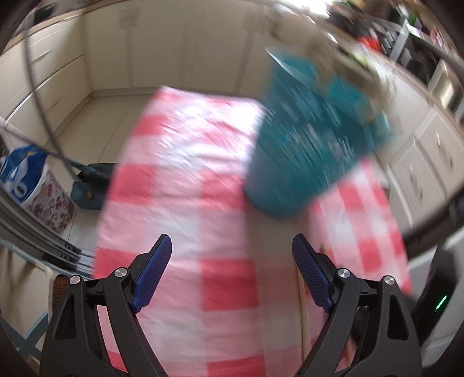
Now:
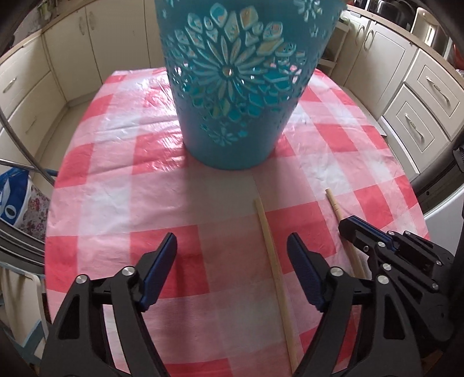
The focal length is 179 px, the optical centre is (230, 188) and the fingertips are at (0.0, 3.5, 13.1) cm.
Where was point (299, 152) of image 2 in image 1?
[323, 208]
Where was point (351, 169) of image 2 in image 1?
[357, 224]
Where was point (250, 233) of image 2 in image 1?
[288, 268]
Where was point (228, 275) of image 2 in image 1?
[271, 296]
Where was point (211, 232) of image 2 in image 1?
[263, 264]
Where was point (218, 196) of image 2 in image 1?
[269, 238]
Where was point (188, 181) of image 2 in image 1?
[247, 222]
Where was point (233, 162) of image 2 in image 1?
[282, 213]
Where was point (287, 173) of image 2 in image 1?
[314, 224]
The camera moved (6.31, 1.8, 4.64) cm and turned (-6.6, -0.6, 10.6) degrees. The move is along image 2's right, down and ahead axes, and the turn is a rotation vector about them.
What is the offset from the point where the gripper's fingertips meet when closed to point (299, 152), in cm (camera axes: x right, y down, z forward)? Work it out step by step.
Same point in image 1: (323, 208)
Lens distortion: too large to triangulate
Depth ≈ 18.7 cm
Right of the camera ≈ 7.6 cm
Down from the camera ≈ -4.0 cm
From the fingertips = (right, down, depth) − fingertips = (7.6, -4.0, 18.7) − (0.0, 3.5, 13.1) = (7.6, -7.5, 5.6) cm
Between the fingers? no
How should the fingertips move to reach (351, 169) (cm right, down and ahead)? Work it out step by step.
Same point in image 1: (357, 224)
Lens distortion: too large to triangulate
Depth ≈ 18.5 cm
Right of the camera ≈ 15.0 cm
Down from the camera ≈ -2.4 cm
From the fingertips = (right, down, depth) − fingertips = (15.0, -2.4, 18.5) − (0.0, 3.5, 13.1) = (15.0, -5.9, 5.4) cm
Between the fingers? no
